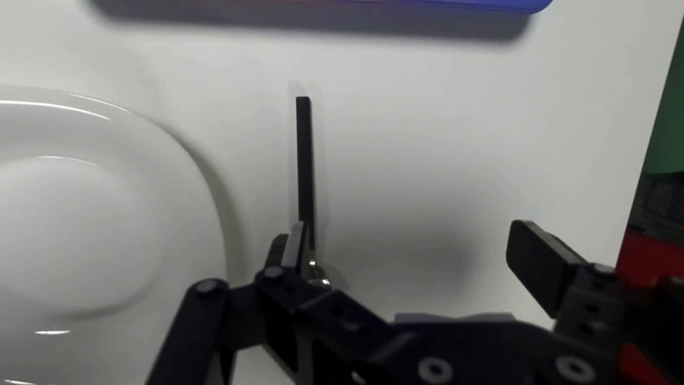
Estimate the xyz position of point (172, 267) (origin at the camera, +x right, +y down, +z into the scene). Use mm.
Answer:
(-117, 54, 261)

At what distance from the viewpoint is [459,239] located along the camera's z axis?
0.31m

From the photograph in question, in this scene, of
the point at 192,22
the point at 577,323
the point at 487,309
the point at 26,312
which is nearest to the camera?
the point at 577,323

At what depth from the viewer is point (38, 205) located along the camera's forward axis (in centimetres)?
23.8

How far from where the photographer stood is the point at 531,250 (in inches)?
5.66

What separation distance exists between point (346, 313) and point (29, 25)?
9.76 inches

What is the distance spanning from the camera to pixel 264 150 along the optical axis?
25.6cm

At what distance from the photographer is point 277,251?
13.2cm

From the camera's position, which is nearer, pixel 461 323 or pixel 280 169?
pixel 461 323

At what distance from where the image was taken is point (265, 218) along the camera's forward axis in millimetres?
272

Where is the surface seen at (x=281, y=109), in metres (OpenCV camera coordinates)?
(-0.037, -0.056, 0.249)

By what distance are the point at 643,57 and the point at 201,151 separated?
0.34m

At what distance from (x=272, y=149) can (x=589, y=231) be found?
29.2cm

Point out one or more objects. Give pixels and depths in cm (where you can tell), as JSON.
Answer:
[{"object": "round glossy white dish", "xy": [181, 214], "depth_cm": 24.2}, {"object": "black-handled metal spoon", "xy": [304, 166], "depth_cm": 26.1}, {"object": "blue rectangular plastic-looking plate", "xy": [507, 5]}, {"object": "white table", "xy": [561, 107], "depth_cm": 28.8}]

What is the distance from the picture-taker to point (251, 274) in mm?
284

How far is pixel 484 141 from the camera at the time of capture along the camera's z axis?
0.28 metres

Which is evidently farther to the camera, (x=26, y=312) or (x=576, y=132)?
(x=576, y=132)

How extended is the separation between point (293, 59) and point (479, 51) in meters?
0.13
